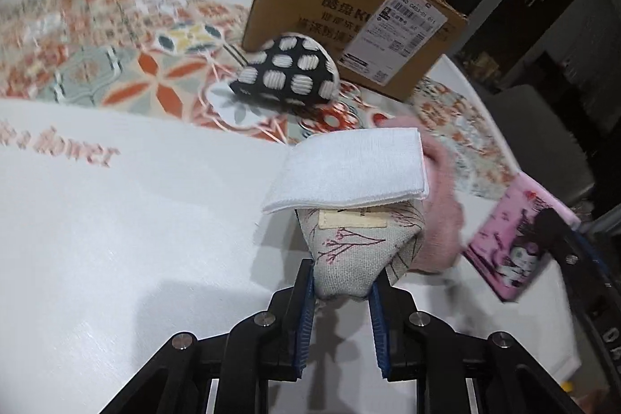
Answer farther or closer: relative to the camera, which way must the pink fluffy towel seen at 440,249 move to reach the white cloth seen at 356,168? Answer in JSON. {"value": "closer"}
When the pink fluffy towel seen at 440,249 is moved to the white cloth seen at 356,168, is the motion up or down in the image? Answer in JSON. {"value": "up"}
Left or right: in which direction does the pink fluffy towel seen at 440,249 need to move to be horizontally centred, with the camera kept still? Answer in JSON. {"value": "left"}
